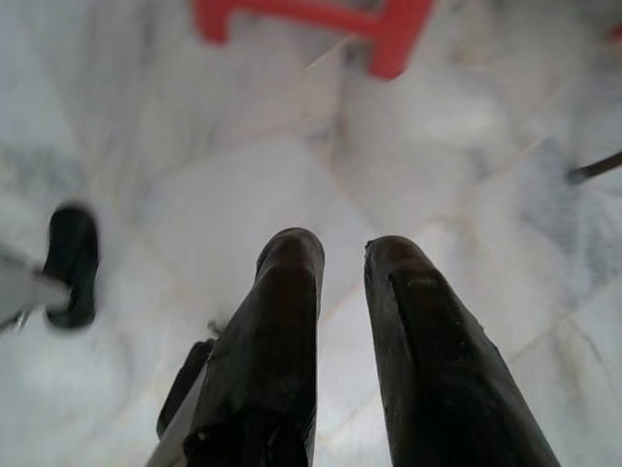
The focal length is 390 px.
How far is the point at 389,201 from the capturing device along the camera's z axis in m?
0.636

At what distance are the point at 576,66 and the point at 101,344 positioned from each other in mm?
1064

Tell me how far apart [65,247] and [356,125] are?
18.79 inches

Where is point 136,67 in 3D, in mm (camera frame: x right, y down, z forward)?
(-270, -255, 609)

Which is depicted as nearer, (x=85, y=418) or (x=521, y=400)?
(x=521, y=400)

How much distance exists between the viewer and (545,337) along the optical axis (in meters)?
0.660

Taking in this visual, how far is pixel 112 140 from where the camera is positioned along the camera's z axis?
606mm

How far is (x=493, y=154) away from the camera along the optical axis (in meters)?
0.661

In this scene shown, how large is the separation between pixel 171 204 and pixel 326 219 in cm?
24.5

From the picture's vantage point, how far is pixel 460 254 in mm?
646

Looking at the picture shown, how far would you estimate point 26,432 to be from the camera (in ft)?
1.964

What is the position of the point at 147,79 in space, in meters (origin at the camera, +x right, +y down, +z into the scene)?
(-0.253, -0.237, 0.610)

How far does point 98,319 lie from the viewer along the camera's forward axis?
0.605m

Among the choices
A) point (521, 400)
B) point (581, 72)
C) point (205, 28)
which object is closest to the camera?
point (521, 400)

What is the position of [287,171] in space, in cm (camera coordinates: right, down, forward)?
(-3.4, -9.3, 62.5)

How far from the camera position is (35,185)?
60.0cm

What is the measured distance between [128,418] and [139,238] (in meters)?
0.282

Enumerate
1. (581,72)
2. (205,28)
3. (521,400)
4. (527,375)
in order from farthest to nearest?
(581,72) > (527,375) > (205,28) > (521,400)

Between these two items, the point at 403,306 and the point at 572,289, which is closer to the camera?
the point at 403,306

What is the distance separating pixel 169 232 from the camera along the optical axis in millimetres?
611

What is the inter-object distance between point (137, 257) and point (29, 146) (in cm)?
23.8

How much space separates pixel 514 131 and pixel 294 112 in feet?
1.299
